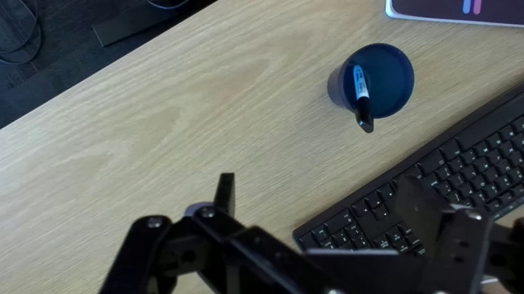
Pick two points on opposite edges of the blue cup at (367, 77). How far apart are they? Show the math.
Physical size: about 7.5 cm
Endpoints: (349, 57), (398, 110)
Size in the image = sqrt((398 - 349)^2 + (110 - 57)^2) = 72 px
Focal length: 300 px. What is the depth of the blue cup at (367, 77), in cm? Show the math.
Depth = focal length * physical size / size in the image = 300 * 7.5 / 72 = 31.2 cm
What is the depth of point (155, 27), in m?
1.052
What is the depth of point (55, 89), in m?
1.094
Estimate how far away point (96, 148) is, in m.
0.383
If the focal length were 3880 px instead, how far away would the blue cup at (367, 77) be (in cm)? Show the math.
Depth = focal length * physical size / size in the image = 3880 * 7.5 / 72 = 404.2 cm
